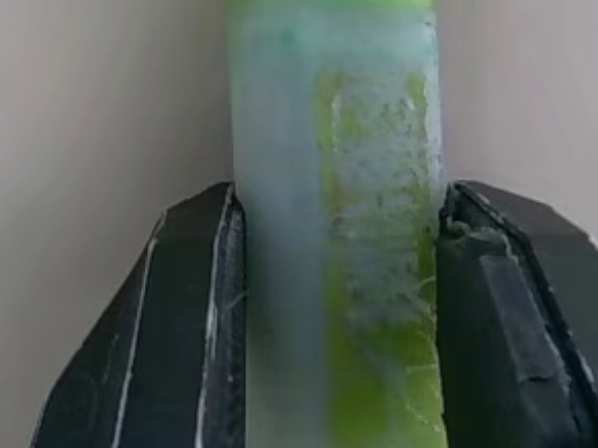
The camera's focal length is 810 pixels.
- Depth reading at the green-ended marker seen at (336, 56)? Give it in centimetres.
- 8.7cm
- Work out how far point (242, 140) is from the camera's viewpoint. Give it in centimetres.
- 9.0cm
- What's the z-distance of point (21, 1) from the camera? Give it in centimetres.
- 9.2cm
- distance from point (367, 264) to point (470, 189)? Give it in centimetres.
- 1.4cm
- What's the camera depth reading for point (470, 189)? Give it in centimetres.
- 9.1cm
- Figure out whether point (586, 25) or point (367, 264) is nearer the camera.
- point (367, 264)
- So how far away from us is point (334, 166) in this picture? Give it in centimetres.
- 8.8cm
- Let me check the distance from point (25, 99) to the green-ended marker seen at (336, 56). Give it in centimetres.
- 3.7cm
